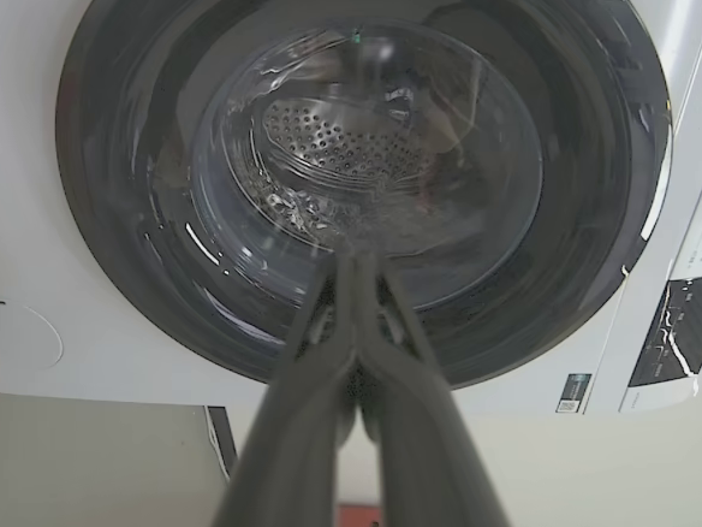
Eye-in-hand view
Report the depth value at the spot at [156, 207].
54.0 cm

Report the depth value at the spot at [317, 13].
44.9 cm

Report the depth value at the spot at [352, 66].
50.4 cm

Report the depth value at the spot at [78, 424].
100.9 cm

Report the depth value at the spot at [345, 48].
49.2 cm

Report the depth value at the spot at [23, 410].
86.7 cm

